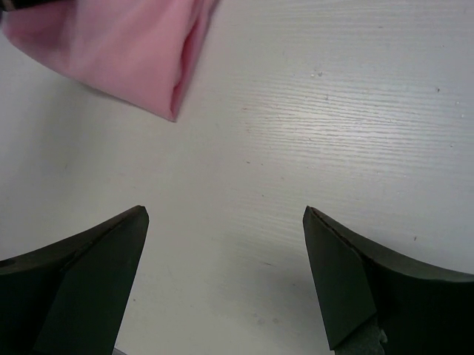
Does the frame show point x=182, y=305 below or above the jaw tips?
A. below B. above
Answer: A
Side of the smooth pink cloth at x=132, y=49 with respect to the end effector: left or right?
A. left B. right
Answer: A
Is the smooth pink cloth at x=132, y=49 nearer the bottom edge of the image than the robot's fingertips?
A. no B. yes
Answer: A
